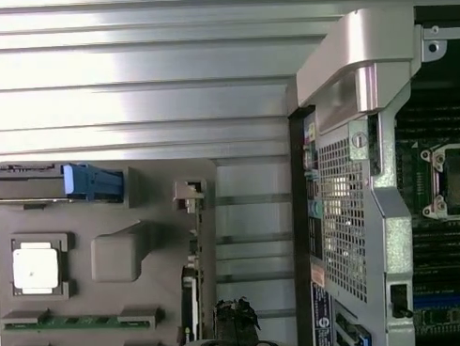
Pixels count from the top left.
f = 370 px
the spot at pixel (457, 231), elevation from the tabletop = 1.8 cm
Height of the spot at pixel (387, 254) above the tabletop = 16.8 cm
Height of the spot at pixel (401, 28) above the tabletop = 16.8 cm
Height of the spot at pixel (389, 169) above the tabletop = 15.3 cm
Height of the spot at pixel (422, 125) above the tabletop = 2.0 cm
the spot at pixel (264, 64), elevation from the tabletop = 0.0 cm
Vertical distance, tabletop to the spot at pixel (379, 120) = 15.2 cm
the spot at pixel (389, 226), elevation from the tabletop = 16.9 cm
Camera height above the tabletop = 37.6 cm
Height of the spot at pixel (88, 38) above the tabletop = 0.0 cm
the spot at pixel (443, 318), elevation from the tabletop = 1.7 cm
